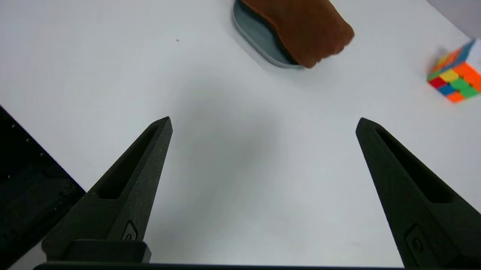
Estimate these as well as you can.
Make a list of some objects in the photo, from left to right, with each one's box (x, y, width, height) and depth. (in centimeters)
- gray plastic tray: [233, 0, 68, 68], 34.4 cm
- brown cloth: [241, 0, 113, 68], 29.0 cm
- rubik's cube: [427, 39, 54, 64], 35.4 cm

